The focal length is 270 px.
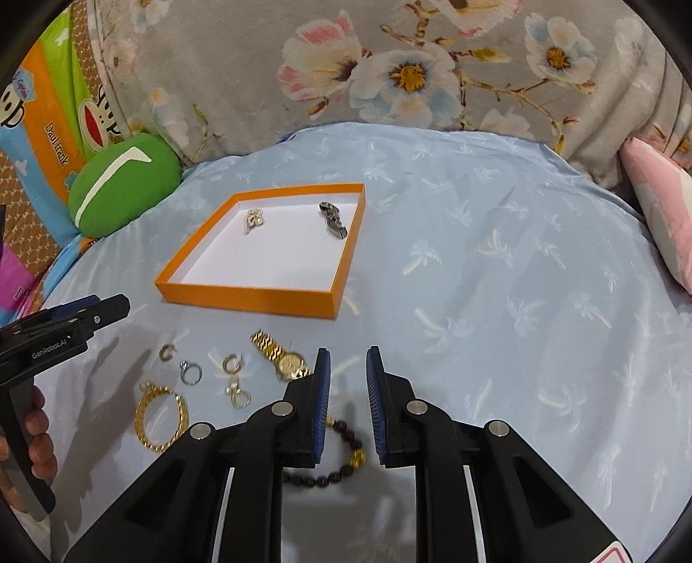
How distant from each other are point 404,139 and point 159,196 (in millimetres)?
585

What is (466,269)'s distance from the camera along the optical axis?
246mm

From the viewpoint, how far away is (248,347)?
211 mm

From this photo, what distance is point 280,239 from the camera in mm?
320

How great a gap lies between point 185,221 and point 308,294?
1.160 ft

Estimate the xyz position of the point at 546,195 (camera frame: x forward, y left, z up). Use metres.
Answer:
(0.337, -0.334, 0.160)

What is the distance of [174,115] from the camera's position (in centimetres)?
45.8

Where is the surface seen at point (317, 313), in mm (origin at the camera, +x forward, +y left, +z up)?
(220, 25, -18)

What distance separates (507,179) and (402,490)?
41.9 cm

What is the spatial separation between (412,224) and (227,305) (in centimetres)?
22.6

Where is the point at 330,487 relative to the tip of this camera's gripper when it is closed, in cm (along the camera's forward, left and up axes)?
(0.0, 1.1, -8.1)

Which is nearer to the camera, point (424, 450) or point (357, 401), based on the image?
point (424, 450)

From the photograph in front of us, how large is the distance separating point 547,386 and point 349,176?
40.1 cm

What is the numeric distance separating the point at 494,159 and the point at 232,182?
0.487m

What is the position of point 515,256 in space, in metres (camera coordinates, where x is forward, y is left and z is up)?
(0.247, -0.181, 0.038)

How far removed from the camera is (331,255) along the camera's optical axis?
0.937 ft

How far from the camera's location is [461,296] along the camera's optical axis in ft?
0.737

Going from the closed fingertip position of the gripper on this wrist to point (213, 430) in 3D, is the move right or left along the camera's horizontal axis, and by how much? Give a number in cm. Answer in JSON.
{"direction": "left", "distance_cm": 4.1}

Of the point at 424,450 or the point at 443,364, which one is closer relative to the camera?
the point at 424,450

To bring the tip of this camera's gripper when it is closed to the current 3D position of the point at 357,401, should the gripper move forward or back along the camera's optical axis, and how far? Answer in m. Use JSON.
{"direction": "forward", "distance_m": 0.041}

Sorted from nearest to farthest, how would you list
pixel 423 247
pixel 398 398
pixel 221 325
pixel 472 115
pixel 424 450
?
pixel 424 450 < pixel 398 398 < pixel 221 325 < pixel 423 247 < pixel 472 115

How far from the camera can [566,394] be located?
142mm

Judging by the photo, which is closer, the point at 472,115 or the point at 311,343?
the point at 311,343

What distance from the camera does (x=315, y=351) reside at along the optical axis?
203mm

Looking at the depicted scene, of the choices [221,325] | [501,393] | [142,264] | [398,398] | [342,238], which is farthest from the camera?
[142,264]

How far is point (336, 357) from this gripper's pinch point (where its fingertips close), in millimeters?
70

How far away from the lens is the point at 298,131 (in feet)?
1.697
